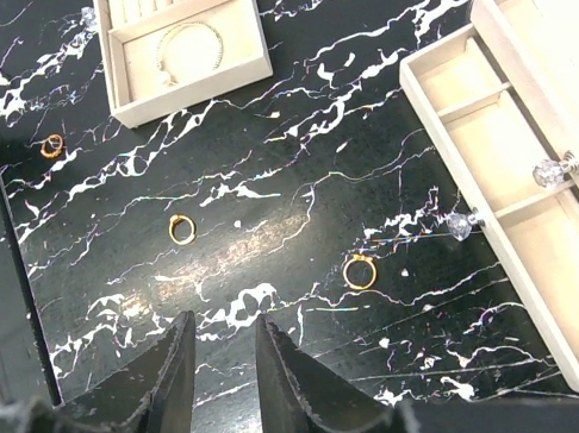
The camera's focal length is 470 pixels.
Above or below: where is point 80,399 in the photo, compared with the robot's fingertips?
Below.
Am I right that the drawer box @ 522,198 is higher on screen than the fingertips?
Yes.
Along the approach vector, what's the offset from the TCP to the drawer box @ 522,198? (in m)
0.136 meters.
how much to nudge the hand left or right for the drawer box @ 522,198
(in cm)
18.6 centimeters right.
